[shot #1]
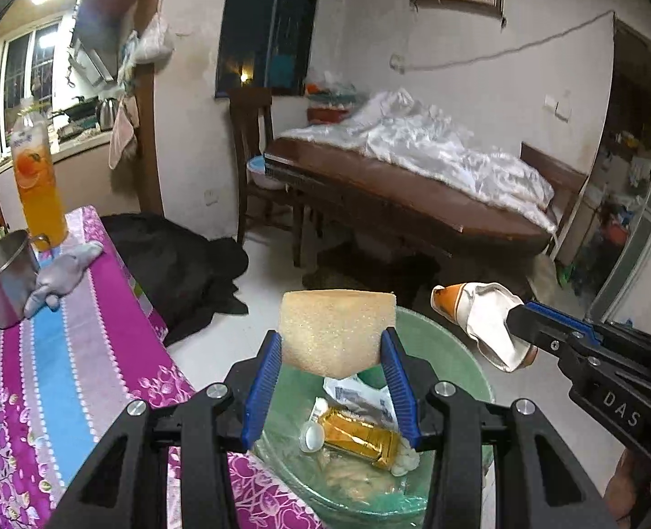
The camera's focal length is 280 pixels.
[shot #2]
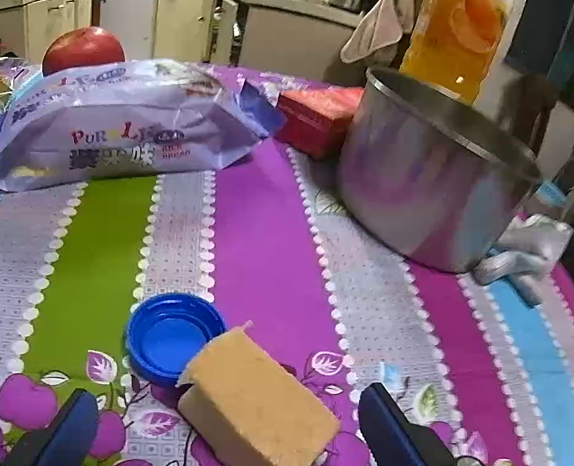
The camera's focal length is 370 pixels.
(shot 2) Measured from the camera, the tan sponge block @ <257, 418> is 3.9 inches away.
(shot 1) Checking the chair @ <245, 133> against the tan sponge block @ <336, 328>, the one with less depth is the tan sponge block.
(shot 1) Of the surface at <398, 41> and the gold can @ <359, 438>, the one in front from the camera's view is the gold can @ <359, 438>.
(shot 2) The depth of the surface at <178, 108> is 8.2 inches.
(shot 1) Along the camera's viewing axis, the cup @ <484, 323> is 5.4 inches out.
